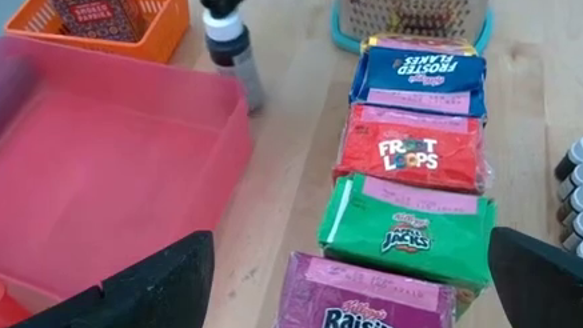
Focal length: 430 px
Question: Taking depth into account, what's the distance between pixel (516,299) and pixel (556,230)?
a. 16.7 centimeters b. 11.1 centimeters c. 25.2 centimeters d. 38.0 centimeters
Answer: c

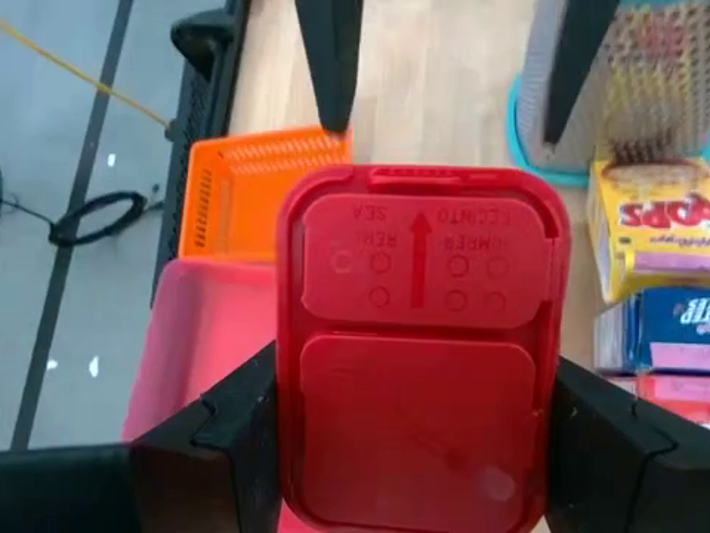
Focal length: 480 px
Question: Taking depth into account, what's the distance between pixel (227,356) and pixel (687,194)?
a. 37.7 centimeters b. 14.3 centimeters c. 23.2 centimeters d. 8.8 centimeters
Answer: a

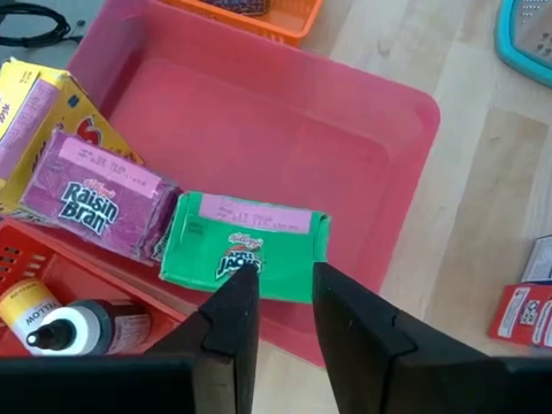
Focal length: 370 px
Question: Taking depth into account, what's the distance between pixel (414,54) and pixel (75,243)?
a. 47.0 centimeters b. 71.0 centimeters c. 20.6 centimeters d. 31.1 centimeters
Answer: d

